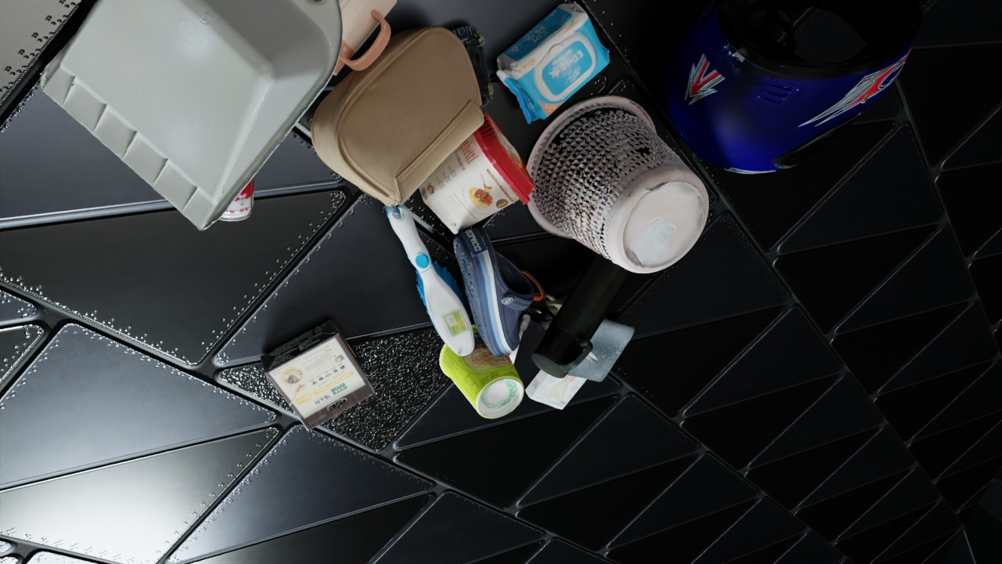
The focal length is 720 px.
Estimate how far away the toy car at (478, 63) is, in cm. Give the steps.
Edge pixels: (461, 25), (491, 100)
Real size ≈ 10.1 cm
Size in pixels = √((491 − 461)² + (100 − 25)²) = 81 px
Distance = focal length × real size ÷ size in pixels = 720 × 10.1 ÷ 81 = 89.8 cm
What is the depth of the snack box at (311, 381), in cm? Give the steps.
Edge pixels: (293, 338), (338, 415)
Real size ≈ 12.9 cm
Size in pixels = √((338 − 293)² + (415 − 338)²) = 89 px
Distance = focal length × real size ÷ size in pixels = 720 × 12.9 ÷ 89 = 104.4 cm
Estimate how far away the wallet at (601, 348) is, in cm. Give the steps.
Edge pixels: (621, 323), (584, 378)
Real size ≈ 11.4 cm
Size in pixels = √((621 − 584)² + (378 − 323)²) = 66 px
Distance = focal length × real size ÷ size in pixels = 720 × 11.4 ÷ 66 = 124.4 cm
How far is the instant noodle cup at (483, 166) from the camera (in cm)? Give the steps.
Edge pixels: (439, 219), (515, 148)
Real size ≈ 13.5 cm
Size in pixels = √((515 − 439)² + (219 − 148)²) = 104 px
Distance = focal length × real size ÷ size in pixels = 720 × 13.5 ÷ 104 = 93.5 cm
